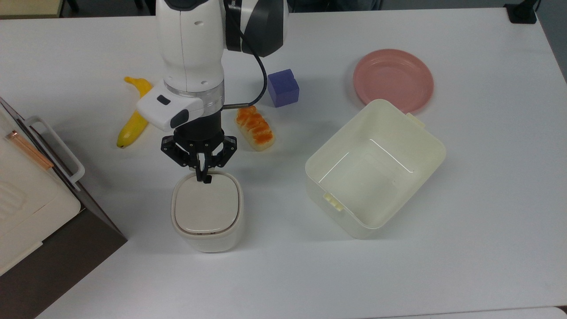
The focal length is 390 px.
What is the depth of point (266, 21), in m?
0.562
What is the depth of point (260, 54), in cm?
61.7
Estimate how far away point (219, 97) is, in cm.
59.2
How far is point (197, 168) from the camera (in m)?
0.718
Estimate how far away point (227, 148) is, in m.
0.690
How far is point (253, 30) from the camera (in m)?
0.569
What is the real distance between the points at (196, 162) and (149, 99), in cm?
16.9
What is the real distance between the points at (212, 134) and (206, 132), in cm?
1.3
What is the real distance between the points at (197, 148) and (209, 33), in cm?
23.2
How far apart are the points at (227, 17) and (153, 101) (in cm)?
15.9
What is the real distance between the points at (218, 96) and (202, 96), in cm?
2.8
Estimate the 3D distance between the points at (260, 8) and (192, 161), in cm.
29.1
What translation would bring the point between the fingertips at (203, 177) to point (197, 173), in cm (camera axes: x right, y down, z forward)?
-0.5, -0.7, -2.4
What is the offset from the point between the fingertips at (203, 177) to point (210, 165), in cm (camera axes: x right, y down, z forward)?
2.2, -2.3, -4.0
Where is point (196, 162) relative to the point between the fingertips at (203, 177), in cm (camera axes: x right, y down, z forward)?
-0.3, -2.8, -4.8
